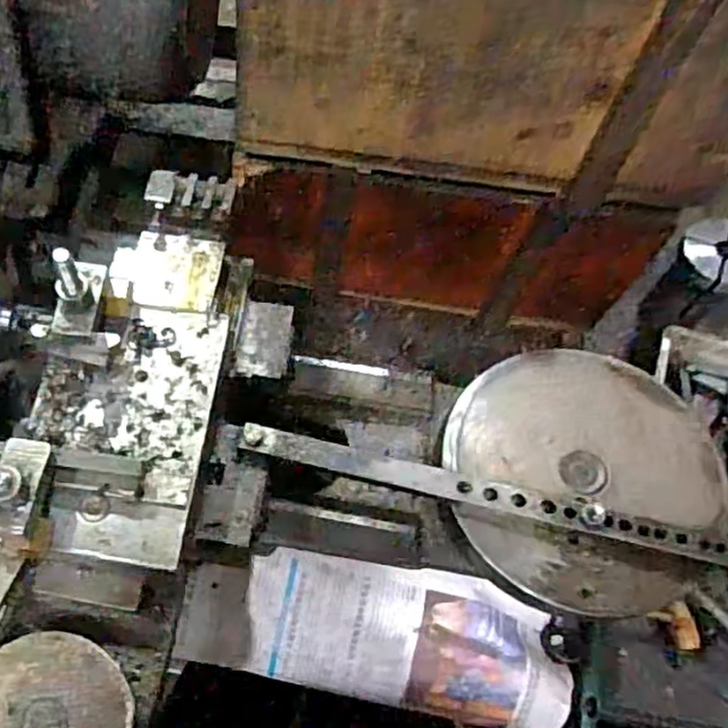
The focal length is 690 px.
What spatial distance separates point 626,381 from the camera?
1.820 feet

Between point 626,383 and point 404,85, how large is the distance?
0.860ft

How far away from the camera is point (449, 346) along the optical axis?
721 mm

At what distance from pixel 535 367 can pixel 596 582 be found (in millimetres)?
155

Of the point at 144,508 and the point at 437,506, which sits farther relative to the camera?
the point at 437,506

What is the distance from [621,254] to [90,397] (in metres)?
0.457

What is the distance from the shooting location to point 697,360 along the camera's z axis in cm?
72.3

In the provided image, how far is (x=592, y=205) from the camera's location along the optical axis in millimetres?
597

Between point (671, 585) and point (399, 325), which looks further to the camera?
point (399, 325)

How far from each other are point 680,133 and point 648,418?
19.0cm

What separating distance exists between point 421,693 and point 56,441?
34.1 centimetres

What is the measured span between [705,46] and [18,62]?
1.563 ft

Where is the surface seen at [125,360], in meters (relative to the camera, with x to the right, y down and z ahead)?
(-0.156, -0.001, 0.433)

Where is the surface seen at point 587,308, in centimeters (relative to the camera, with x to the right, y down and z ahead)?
(19.2, -4.4, 70.0)

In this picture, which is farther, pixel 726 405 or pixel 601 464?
pixel 726 405

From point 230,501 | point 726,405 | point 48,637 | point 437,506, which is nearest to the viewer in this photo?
point 48,637

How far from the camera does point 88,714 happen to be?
0.347 meters

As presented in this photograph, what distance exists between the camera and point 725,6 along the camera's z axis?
0.472 m

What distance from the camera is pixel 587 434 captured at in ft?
1.726

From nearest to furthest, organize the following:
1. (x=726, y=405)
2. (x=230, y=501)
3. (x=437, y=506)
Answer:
1. (x=230, y=501)
2. (x=437, y=506)
3. (x=726, y=405)

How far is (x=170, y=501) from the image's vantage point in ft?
1.276

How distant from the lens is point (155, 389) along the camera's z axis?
0.428 metres

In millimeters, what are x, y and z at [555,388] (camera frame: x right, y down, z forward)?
(129, 22, 536)
